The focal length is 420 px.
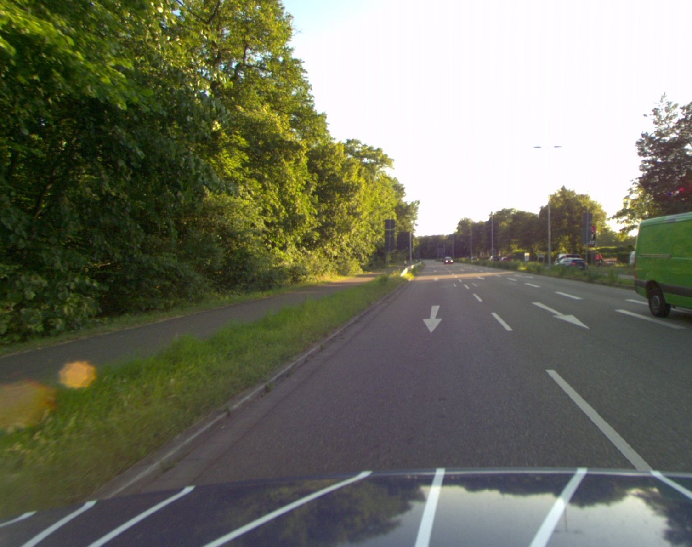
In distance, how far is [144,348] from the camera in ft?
28.3

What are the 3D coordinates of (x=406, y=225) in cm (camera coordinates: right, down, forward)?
(1165, -895, 7714)

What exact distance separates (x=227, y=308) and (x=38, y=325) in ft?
17.9

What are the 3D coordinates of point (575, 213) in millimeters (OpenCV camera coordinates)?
(36592, -9596, 60335)

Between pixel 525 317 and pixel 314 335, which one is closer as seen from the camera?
pixel 314 335

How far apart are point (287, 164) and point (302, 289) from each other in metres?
5.91

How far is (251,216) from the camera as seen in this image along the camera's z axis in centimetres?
1698

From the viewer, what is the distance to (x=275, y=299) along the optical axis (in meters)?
17.1

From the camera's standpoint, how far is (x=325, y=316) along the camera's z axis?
10886 mm

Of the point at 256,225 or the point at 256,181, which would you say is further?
the point at 256,181

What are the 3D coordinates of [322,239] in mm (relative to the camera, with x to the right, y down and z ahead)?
(-1282, -2290, 28886)

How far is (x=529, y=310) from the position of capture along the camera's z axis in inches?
449

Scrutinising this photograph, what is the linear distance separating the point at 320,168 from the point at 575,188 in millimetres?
53943

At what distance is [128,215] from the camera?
10.3 m

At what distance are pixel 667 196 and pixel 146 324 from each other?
30482 millimetres

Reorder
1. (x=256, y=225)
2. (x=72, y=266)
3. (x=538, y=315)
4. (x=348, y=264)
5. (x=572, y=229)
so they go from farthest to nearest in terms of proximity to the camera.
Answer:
(x=572, y=229) > (x=348, y=264) > (x=256, y=225) > (x=538, y=315) > (x=72, y=266)

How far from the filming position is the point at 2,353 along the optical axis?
8391mm

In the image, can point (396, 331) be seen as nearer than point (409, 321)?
Yes

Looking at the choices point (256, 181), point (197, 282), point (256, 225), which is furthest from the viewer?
point (256, 181)

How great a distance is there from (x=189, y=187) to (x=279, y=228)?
27.9 feet

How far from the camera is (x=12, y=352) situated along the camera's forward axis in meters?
9.03

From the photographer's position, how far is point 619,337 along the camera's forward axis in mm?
7213

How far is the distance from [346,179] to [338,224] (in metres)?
3.03
